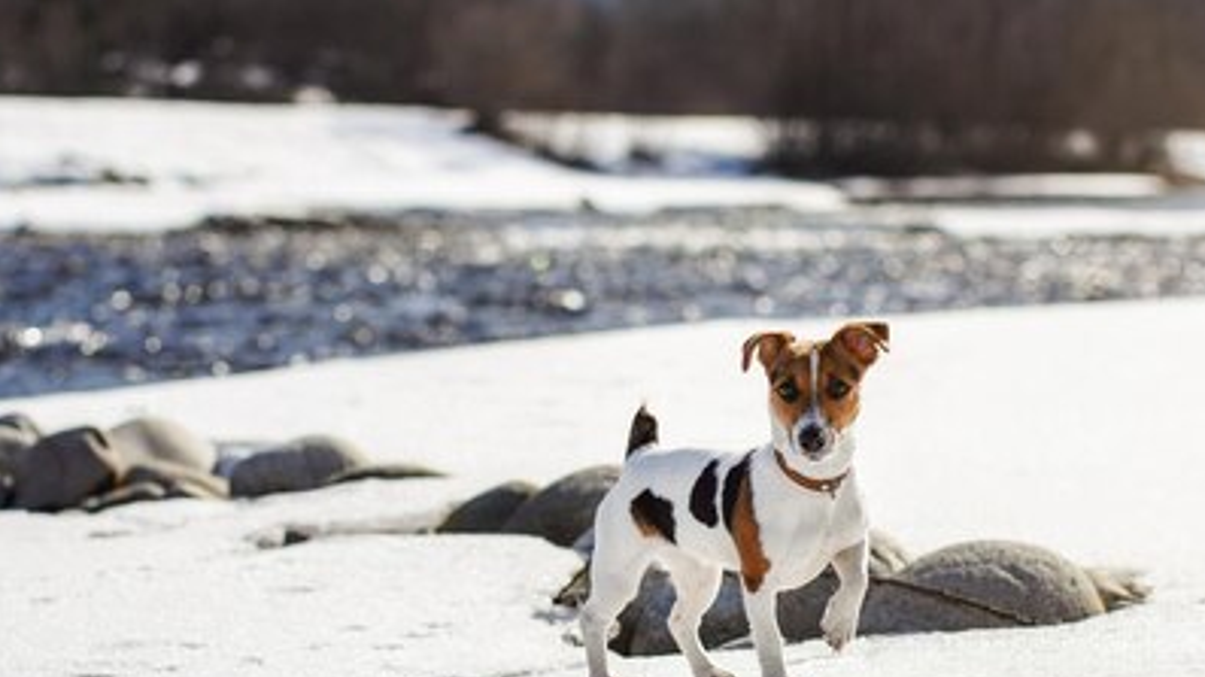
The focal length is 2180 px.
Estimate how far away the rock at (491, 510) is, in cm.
800.8
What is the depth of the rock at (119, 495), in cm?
899.2
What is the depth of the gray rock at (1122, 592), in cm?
663.3
